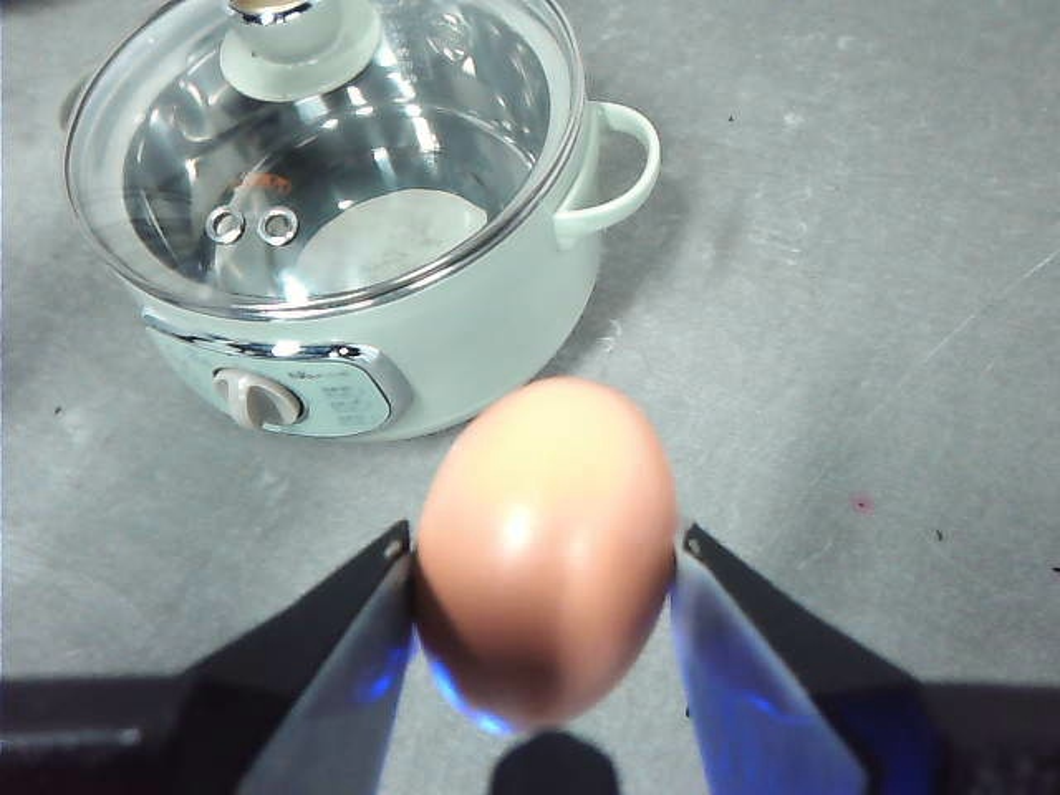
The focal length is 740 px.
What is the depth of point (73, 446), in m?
0.431
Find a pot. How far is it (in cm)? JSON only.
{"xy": [356, 216], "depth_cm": 46.5}
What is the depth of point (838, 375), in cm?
41.0
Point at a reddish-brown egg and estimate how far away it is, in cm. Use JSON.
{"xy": [547, 545], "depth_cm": 10.4}
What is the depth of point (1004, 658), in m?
0.337
